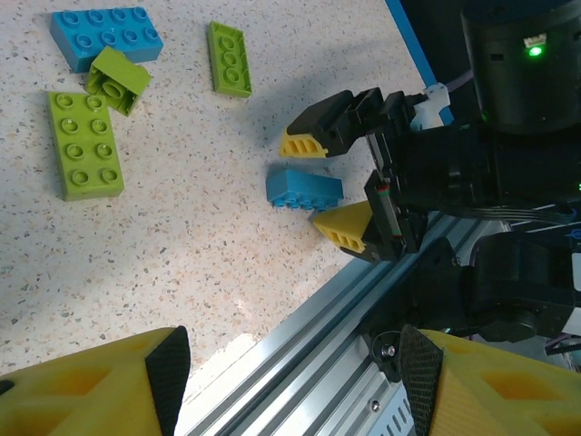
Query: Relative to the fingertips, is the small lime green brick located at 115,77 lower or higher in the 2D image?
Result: higher
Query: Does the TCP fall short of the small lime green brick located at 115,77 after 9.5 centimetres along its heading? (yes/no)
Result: yes
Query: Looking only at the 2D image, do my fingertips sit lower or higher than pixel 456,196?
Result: lower
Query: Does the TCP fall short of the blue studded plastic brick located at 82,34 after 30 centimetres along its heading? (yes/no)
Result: no
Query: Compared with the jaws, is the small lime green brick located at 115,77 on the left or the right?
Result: left
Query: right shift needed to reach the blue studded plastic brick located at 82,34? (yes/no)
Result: no
